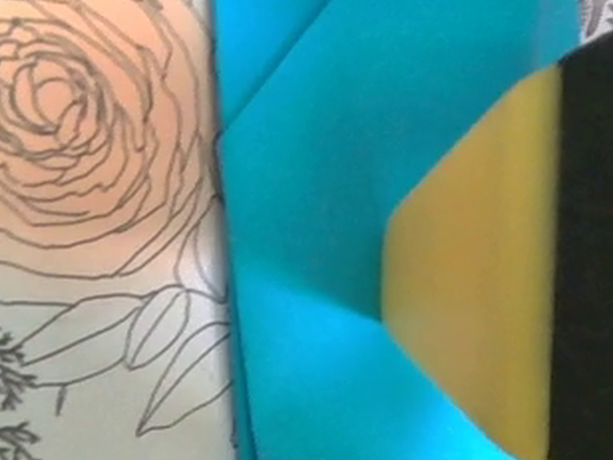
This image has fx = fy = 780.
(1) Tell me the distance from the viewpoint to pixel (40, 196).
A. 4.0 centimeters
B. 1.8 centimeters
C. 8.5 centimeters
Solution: C.
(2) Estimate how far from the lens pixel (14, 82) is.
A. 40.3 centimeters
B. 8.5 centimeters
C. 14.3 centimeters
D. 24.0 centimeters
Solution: B.
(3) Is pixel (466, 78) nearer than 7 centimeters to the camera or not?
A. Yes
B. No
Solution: B.
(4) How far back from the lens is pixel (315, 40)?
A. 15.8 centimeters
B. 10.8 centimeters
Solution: B.
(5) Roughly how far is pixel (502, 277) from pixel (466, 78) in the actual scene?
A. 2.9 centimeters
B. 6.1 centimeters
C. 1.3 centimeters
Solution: B.
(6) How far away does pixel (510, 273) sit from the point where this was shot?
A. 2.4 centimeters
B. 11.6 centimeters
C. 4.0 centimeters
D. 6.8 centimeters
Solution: D.
